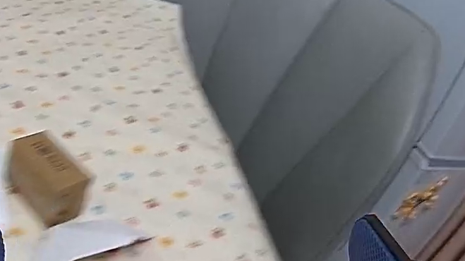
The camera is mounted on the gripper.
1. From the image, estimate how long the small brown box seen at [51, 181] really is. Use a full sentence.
The estimated length of the small brown box seen at [51, 181] is 55 mm.
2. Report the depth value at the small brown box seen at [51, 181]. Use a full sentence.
From the viewpoint of this photo, the small brown box seen at [51, 181] is 217 mm away.
